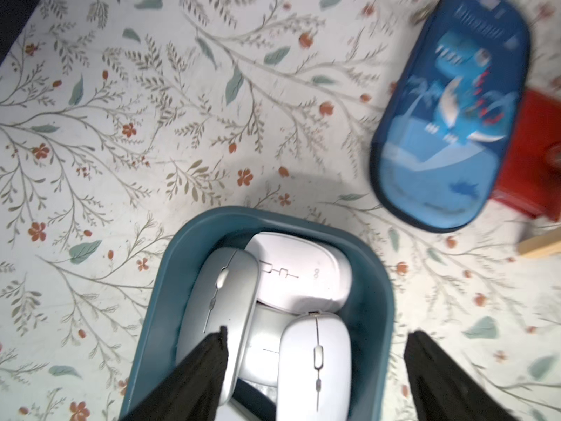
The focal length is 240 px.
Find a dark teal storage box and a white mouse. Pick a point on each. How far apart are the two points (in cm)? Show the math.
Dark teal storage box: pixel (223, 227), depth ≈ 18.8 cm
White mouse: pixel (314, 353), depth ≈ 17.0 cm
Difference in the image plane ≈ 11.1 cm
Depth difference = 18.8 - 17.0 = 1.8 cm
Straight-line distance = sqrt(difference in the image plane^2 + depth difference^2) = sqrt(11.1^2 + 1.8^2) = 11.2 cm
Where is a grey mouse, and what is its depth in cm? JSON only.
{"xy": [221, 303], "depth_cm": 17.7}
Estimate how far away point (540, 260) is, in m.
0.224
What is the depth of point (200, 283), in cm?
18.8
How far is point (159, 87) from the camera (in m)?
0.245
